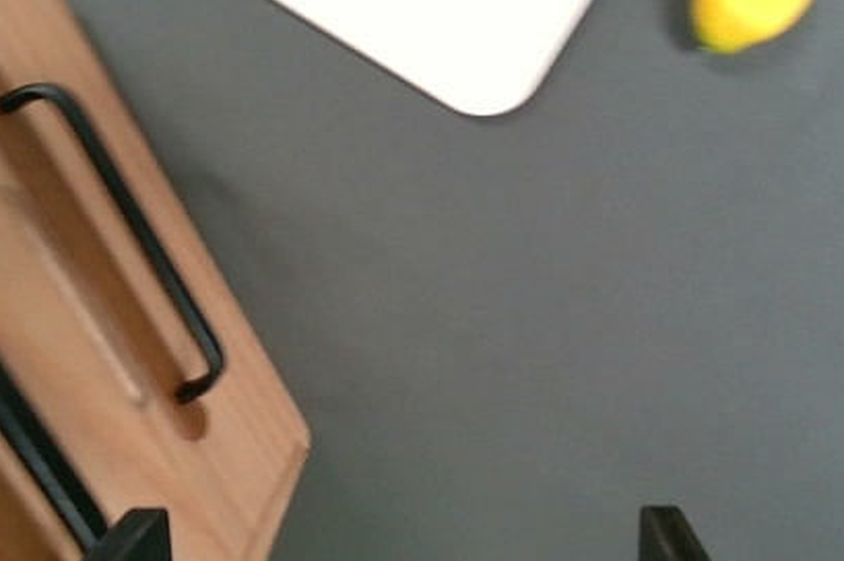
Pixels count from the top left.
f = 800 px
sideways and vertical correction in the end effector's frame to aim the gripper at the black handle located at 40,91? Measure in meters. 0.178 meters left / 0.098 meters up.
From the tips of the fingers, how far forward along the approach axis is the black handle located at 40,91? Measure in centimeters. 22.1 centimeters.
